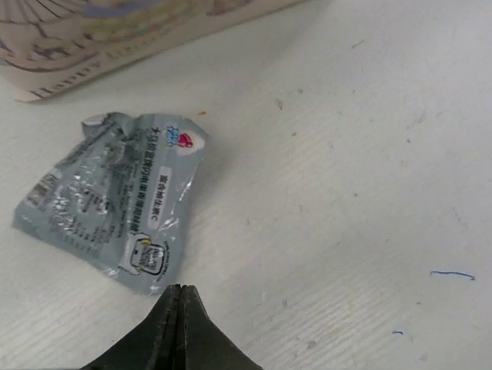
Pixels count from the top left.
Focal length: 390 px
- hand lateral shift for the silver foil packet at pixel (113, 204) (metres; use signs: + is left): +0.039
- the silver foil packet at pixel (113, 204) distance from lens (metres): 0.203
